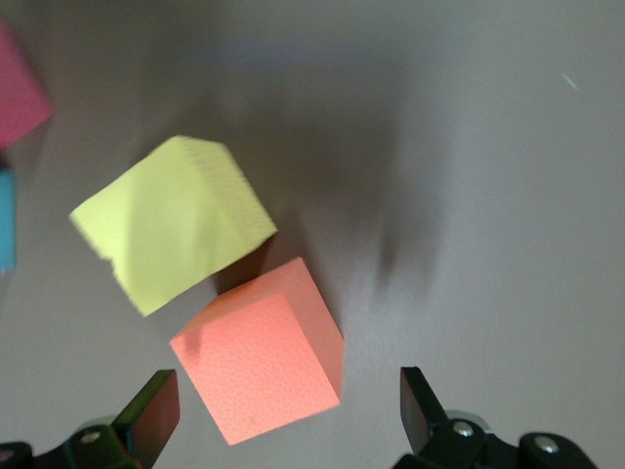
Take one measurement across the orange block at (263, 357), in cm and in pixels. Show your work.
True size: about 8.0 cm
Edge pixels: (197, 390), (334, 322)
Apparent size = sqrt((334 - 197)^2 + (390 - 322)^2) = 153 px
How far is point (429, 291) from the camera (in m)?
0.216
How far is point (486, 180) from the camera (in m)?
0.203
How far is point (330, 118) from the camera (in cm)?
20.5
